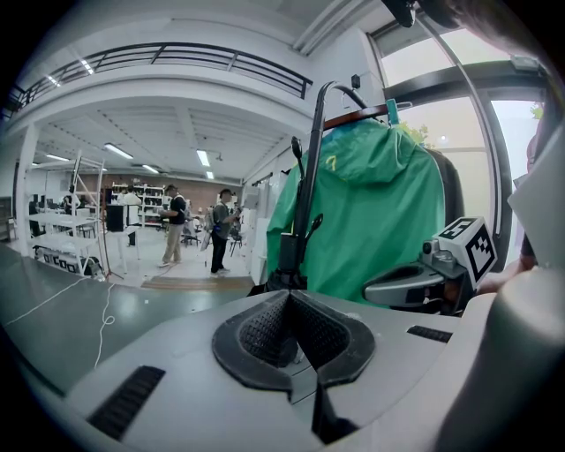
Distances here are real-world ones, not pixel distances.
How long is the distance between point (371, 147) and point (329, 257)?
28.2 centimetres

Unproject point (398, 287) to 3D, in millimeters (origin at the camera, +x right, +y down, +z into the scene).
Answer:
(129, 70, 115)

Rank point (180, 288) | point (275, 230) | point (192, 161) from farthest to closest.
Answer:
point (192, 161), point (180, 288), point (275, 230)

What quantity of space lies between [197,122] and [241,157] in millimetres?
1688

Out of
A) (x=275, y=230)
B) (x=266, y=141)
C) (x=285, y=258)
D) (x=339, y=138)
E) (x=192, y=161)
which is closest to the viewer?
(x=285, y=258)

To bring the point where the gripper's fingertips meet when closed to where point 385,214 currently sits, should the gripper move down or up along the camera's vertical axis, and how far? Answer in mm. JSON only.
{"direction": "up", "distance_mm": 78}

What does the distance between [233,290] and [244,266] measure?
3.408ft

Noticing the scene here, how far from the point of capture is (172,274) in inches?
79.15

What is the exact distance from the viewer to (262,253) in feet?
6.525

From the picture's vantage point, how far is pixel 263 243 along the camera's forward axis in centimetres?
200.5

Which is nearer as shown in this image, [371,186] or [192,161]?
[371,186]

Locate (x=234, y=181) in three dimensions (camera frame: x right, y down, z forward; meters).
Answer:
(-1.879, -1.674, 4.727)

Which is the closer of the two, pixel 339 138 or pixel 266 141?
pixel 339 138

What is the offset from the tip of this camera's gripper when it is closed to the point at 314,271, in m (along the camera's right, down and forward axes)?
(0.081, 0.080, 0.260)

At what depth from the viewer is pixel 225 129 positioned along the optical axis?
2208 mm

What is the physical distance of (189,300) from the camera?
141.3 centimetres

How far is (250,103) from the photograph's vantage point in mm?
1398

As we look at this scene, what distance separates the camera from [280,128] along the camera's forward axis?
1.787 metres

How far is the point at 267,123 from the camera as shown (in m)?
1.682

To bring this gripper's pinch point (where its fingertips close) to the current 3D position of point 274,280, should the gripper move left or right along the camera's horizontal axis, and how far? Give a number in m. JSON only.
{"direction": "left", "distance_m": 0.026}

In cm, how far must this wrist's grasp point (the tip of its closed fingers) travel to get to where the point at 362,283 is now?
24.1

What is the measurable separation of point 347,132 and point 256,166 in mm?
4051

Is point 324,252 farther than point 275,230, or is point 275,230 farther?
point 275,230

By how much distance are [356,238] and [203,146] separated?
13.254 feet

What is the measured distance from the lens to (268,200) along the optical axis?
2396 mm

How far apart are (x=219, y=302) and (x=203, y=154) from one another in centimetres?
327.6

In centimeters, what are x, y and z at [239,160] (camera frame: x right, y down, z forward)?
(-134.7, -198.8, 369.5)
